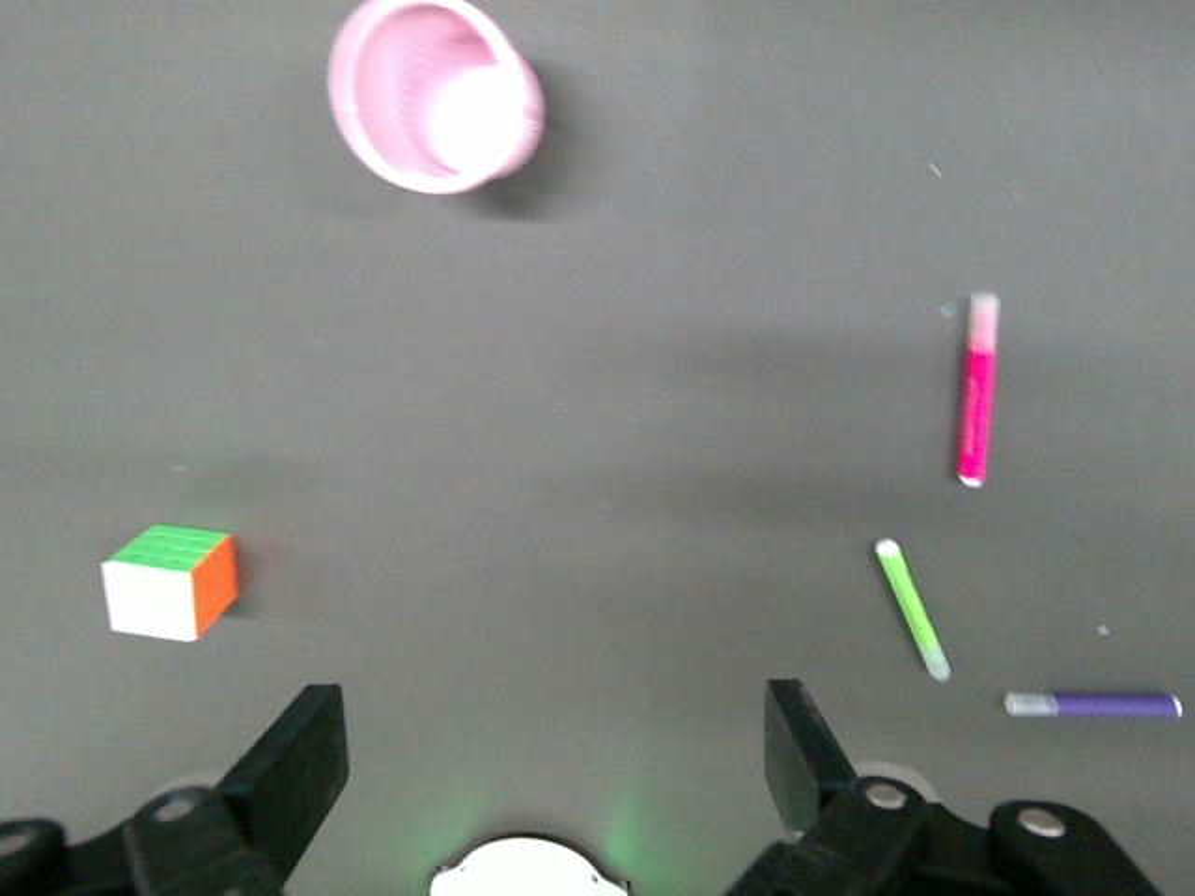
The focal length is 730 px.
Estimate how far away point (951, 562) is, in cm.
54.1
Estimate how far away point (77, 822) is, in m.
0.69
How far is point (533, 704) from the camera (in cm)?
61.1
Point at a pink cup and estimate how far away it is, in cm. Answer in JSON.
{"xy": [437, 103], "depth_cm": 43.6}
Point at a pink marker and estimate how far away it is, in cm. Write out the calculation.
Pixel: (984, 307)
Endpoints: (971, 486), (986, 294)
Size in the image = √((986 - 971)² + (486 - 294)²) = 193 px
Actual size ≈ 13.4 cm
Depth = focal length × actual size / size in the image = 730 × 13.4 / 193 = 50.7 cm
